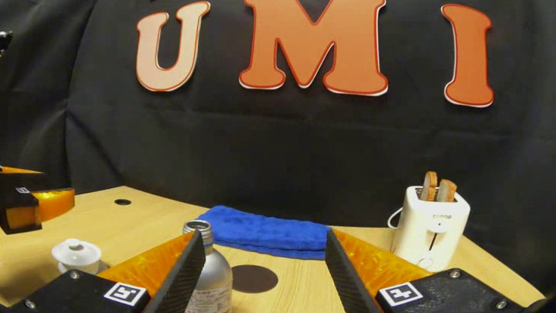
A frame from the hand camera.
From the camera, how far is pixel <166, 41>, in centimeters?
53.3 centimeters
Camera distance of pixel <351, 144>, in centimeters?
47.4 centimeters
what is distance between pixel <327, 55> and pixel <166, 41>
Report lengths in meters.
0.429 meters
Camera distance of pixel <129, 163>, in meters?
0.627 meters
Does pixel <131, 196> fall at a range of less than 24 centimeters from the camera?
no
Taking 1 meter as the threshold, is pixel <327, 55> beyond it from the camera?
no
